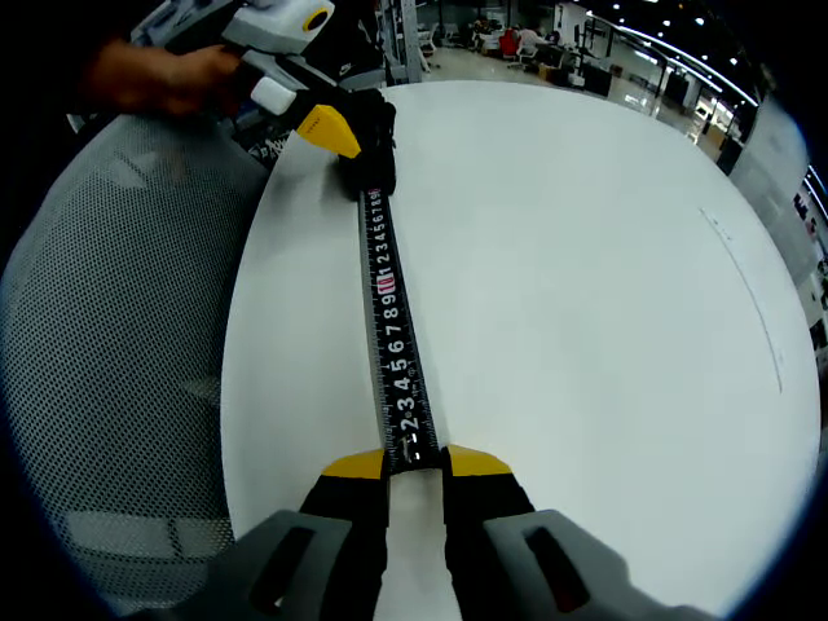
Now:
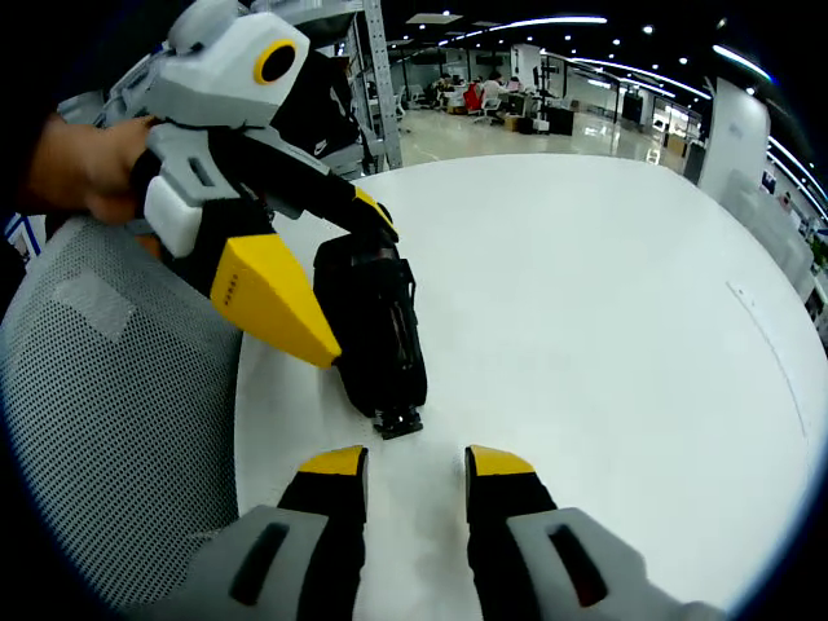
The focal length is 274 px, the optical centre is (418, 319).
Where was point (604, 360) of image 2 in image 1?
[540, 197]
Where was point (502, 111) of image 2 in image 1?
[538, 61]
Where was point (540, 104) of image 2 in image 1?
[578, 60]
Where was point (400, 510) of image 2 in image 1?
[358, 257]
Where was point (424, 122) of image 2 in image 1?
[456, 59]
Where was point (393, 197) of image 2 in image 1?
[405, 106]
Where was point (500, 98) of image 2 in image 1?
[536, 48]
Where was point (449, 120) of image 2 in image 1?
[482, 61]
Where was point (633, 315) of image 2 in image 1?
[579, 183]
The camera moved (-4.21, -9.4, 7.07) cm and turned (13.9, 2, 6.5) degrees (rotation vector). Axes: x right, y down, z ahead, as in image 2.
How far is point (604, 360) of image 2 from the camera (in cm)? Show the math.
Match in image 1: (540, 197)
Lens distortion: too large to triangulate
Estimated depth ≈ 16.0 cm
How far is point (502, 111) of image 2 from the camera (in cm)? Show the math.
Match in image 1: (538, 61)
Lens distortion: too large to triangulate
Estimated depth ≈ 334.4 cm
